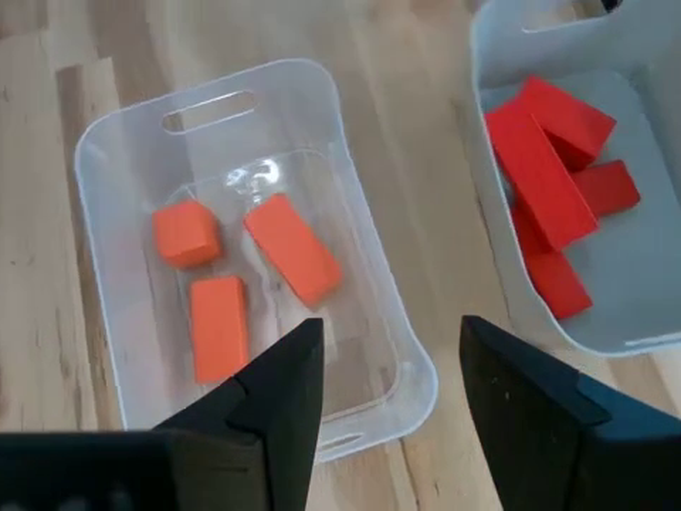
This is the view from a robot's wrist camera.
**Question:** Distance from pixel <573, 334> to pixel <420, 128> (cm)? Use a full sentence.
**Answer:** Between pixel <420, 128> and pixel <573, 334>, the distance is 17.0 cm.

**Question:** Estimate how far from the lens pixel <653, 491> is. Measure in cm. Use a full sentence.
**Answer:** Relative to the camera, pixel <653, 491> sits at a depth of 4.6 cm.

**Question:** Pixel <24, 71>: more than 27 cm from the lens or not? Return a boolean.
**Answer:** true

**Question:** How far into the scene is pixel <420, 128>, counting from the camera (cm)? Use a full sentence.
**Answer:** Pixel <420, 128> sits 32.3 cm from the camera.

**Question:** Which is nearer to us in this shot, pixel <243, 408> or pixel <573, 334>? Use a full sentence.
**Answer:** Of pixel <243, 408> and pixel <573, 334>, the lower depth value goes to pixel <243, 408>.

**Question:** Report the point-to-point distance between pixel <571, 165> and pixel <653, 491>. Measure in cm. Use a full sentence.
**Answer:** Measured in 3D, the distance from pixel <571, 165> to pixel <653, 491> is 28.3 cm.

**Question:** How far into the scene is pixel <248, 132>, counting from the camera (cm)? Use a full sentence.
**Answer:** In this image, the depth of pixel <248, 132> is roughly 29.8 cm.

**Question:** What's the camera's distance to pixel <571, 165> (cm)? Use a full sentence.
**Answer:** The camera's distance to pixel <571, 165> comes out to 29.1 cm.

